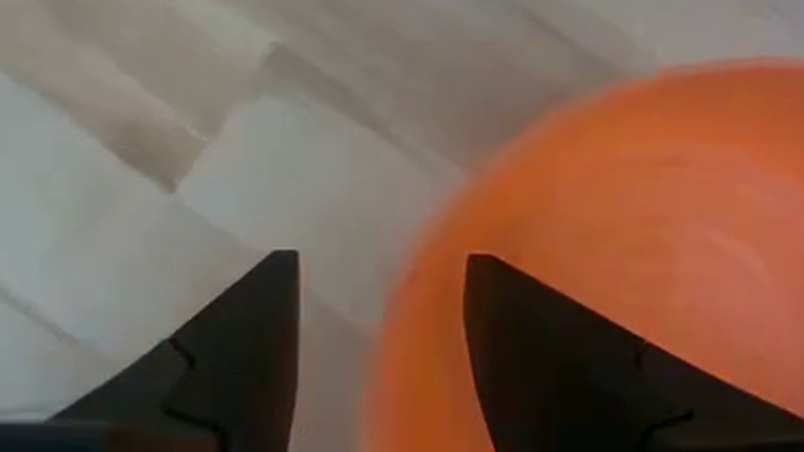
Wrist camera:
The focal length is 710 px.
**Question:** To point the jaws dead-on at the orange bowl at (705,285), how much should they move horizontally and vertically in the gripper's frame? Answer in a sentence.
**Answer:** Jog 0.067 meters to the right and 0.016 meters down.

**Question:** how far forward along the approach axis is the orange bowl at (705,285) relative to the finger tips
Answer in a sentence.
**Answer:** That'd be 0.025 meters.

